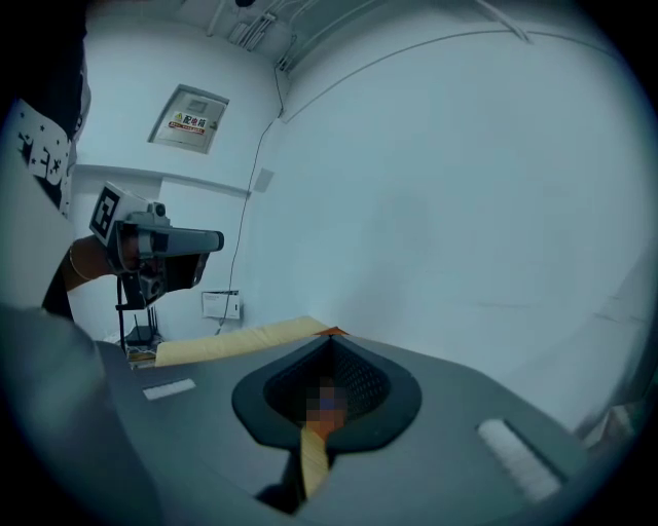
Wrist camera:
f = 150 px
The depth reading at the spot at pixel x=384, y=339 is 48 cm.
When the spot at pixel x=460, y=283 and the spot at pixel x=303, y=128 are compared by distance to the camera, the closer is the spot at pixel x=460, y=283.
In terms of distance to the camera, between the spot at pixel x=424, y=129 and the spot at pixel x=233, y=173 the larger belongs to the spot at pixel x=233, y=173.
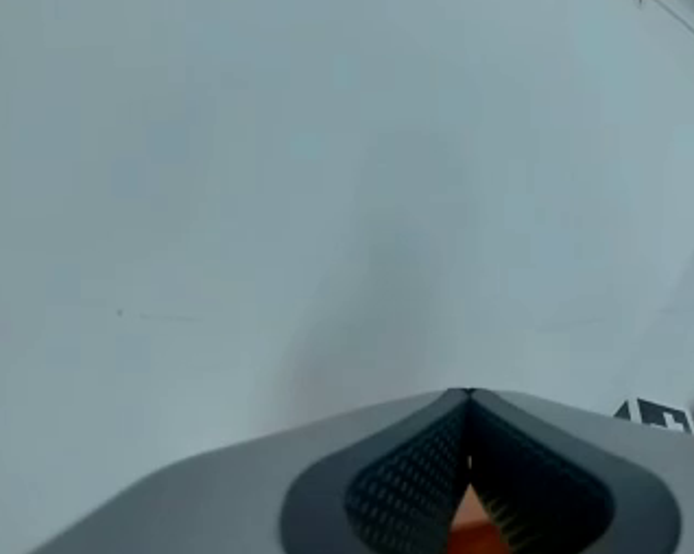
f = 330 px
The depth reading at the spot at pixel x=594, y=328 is 58 cm.
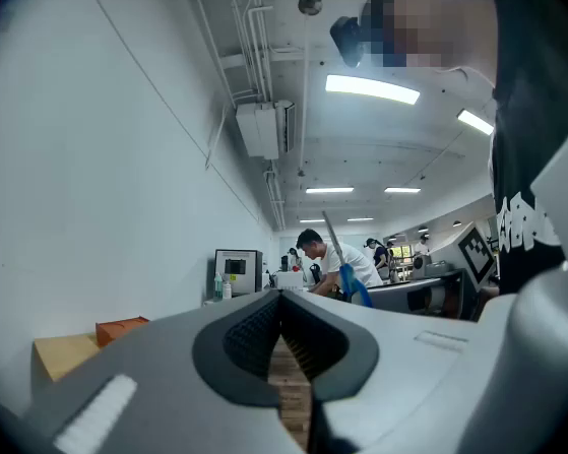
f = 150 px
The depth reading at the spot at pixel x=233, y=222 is 217 cm.
